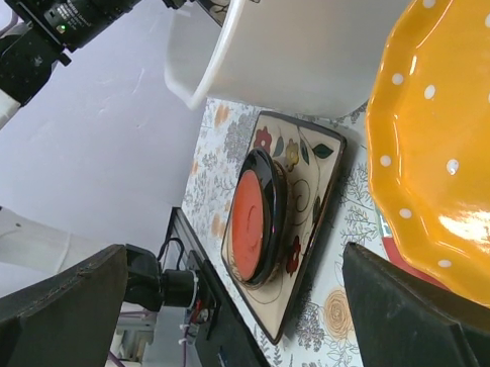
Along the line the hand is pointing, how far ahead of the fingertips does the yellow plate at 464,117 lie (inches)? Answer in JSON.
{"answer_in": 3.6}

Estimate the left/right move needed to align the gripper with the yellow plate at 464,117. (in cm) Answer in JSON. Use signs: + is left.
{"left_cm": -12.4}

